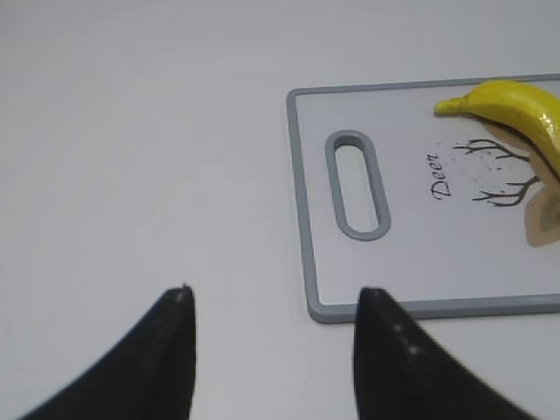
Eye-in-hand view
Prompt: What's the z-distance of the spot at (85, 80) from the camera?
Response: 543 mm

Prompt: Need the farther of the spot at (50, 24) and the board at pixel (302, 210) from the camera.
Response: the spot at (50, 24)

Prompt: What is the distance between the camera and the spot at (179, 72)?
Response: 547 mm

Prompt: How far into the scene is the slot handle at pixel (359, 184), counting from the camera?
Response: 447 mm

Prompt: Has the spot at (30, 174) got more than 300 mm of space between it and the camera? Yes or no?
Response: yes

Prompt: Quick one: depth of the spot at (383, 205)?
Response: 430 mm

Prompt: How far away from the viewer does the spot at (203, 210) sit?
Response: 439 mm

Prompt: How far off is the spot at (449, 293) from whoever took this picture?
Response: 385 mm

